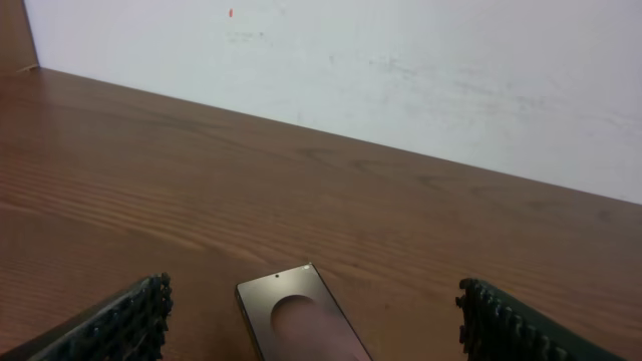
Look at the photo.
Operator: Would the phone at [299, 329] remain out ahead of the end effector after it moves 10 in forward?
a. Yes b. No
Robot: b. No
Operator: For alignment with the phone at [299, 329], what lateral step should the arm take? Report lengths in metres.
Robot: Left 0.019 m.
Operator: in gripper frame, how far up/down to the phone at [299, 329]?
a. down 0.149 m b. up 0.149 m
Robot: a. down 0.149 m
